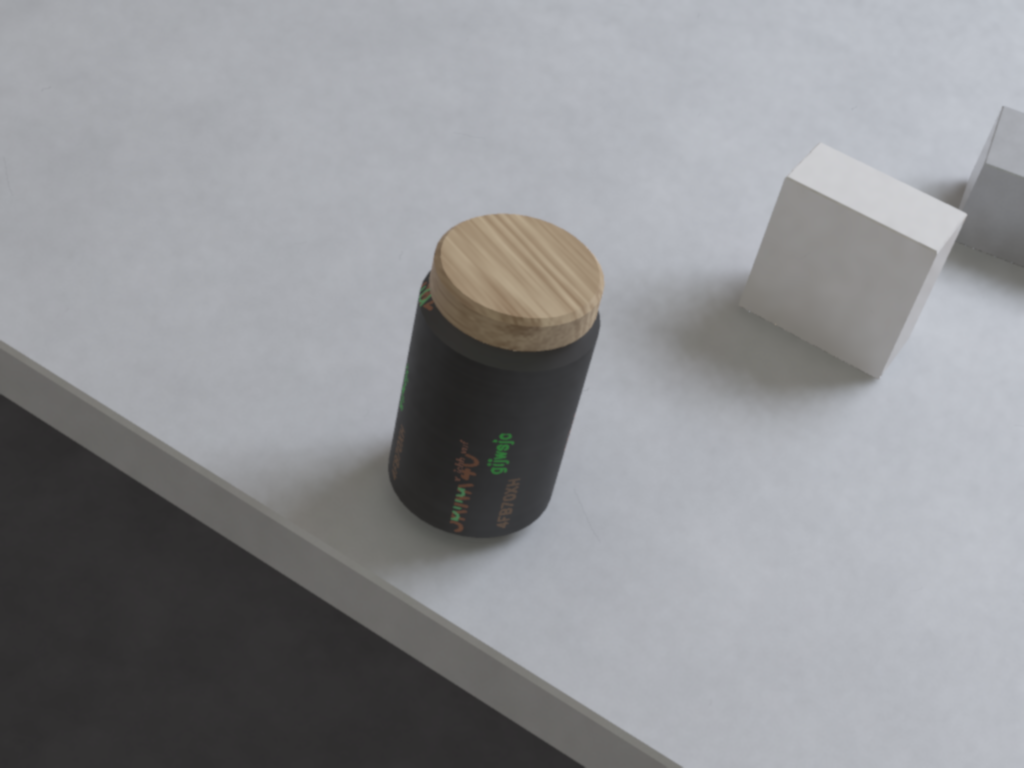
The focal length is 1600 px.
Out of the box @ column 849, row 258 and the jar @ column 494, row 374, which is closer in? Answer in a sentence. Between the box @ column 849, row 258 and the jar @ column 494, row 374, the one more in the foreground is the jar.
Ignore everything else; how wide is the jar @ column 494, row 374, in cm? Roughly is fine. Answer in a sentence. Side to side, the width of the jar @ column 494, row 374 is about 6 centimeters.
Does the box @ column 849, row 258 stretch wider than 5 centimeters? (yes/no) Yes
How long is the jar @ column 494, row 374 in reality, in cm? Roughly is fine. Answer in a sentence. The span of the jar @ column 494, row 374 along its longest direction is 12 centimeters.
